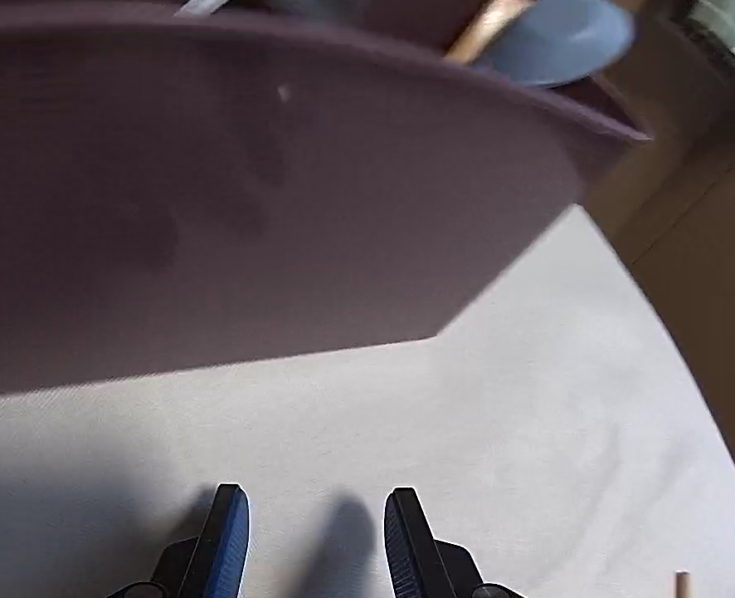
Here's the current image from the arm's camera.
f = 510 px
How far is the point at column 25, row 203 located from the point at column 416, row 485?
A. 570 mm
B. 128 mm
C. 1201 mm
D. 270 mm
B.
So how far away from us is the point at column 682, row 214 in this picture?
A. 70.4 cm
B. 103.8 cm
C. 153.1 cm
A.
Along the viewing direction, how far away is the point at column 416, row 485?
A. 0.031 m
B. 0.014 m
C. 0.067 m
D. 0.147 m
D.
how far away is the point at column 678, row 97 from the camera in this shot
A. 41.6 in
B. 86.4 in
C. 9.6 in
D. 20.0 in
D.
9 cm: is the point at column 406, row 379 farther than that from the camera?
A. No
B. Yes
B.
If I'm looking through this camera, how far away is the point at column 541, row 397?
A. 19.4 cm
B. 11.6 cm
A.
